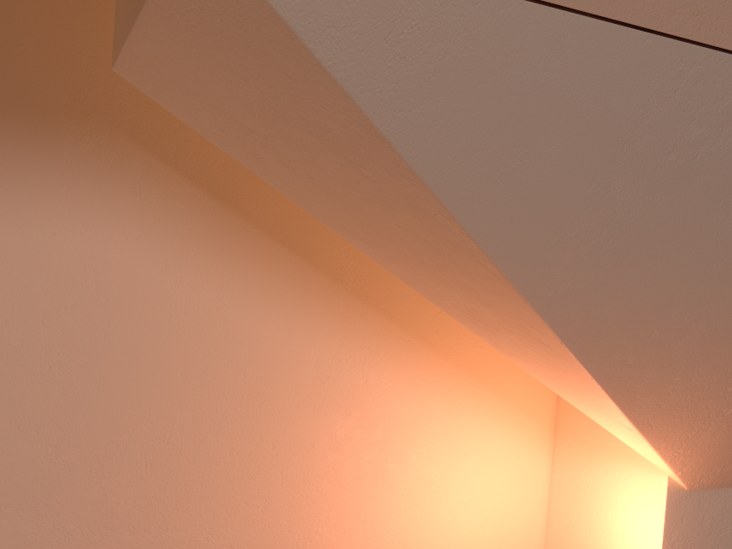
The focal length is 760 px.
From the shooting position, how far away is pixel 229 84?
132 centimetres

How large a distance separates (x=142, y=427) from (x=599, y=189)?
1.47 m

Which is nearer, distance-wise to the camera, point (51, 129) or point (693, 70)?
point (693, 70)

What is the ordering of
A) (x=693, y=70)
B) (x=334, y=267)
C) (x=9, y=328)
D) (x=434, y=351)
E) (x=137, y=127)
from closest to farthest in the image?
(x=693, y=70) < (x=9, y=328) < (x=137, y=127) < (x=334, y=267) < (x=434, y=351)

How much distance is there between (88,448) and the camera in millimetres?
2127

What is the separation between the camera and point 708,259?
1.60 meters

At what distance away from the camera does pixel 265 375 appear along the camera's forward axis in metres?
2.34

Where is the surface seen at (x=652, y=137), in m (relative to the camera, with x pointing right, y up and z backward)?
(0.50, 0.24, -1.33)

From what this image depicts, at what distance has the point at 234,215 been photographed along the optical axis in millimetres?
2283

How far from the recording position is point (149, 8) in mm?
1219

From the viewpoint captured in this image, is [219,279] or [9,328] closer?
[9,328]

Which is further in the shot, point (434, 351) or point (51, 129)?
point (434, 351)

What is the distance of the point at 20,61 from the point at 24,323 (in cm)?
70

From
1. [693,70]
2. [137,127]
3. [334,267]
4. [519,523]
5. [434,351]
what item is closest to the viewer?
[693,70]

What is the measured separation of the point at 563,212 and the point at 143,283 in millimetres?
1281

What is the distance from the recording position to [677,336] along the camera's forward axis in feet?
5.77

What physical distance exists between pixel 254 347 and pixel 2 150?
34.9 inches

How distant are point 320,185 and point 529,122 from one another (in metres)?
0.48

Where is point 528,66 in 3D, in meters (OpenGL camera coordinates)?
(0.25, 0.32, -1.16)

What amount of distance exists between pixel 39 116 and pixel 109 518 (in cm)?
115

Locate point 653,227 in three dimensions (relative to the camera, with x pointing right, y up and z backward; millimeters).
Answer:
(561, 91, -1482)

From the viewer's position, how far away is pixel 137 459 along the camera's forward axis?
7.18ft

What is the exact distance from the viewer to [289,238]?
7.73ft
